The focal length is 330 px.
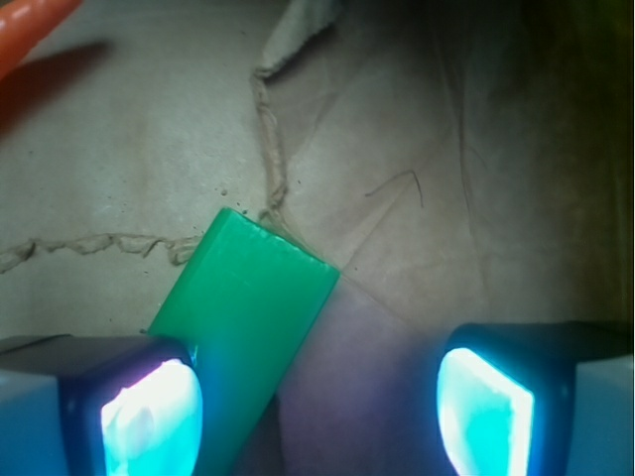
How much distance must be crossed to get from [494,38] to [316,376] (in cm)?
9.6

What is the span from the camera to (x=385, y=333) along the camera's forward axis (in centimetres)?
8.3

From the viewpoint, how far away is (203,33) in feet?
0.278

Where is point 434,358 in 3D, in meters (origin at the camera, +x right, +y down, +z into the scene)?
(0.035, 0.030, 0.084)

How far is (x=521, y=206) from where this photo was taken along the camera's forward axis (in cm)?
8.2

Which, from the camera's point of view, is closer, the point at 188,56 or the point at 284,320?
the point at 284,320

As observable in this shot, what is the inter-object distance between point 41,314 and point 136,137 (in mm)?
49

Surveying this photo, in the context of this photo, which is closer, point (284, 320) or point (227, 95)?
point (284, 320)

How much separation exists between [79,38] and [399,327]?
0.115m

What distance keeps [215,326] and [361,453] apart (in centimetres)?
5.0

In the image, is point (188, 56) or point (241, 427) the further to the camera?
point (188, 56)

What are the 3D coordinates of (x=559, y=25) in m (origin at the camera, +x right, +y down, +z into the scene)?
(0.060, -0.051, 0.067)

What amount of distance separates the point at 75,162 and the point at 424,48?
0.096 m

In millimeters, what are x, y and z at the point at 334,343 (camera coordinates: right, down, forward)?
(8, 25, 81)

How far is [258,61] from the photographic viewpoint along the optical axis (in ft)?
0.282

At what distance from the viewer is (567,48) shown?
68mm

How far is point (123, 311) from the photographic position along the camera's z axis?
0.253 feet

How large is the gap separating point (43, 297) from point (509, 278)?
118 mm

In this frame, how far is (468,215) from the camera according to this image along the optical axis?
0.088 meters

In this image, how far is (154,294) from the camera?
0.258 ft

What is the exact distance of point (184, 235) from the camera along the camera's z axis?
0.081 m
